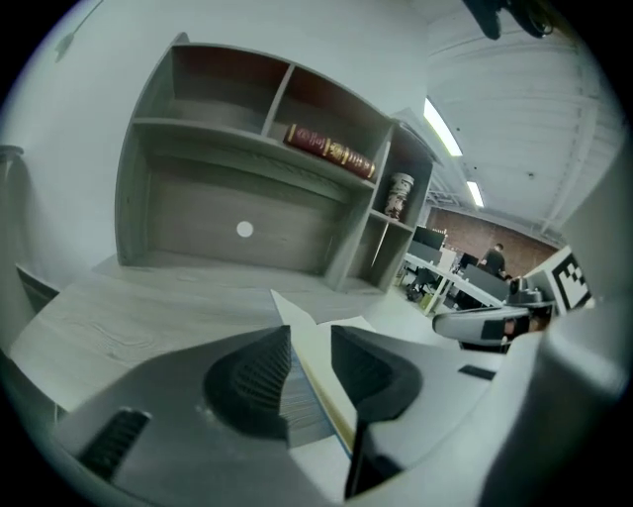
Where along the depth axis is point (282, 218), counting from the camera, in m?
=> 0.45 meters
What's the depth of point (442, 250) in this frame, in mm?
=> 1897 millimeters
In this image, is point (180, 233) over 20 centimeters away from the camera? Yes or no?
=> Yes
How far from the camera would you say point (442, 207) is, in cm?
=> 385 centimeters
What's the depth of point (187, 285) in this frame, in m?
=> 0.27 meters
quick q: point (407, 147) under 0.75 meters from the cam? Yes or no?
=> Yes
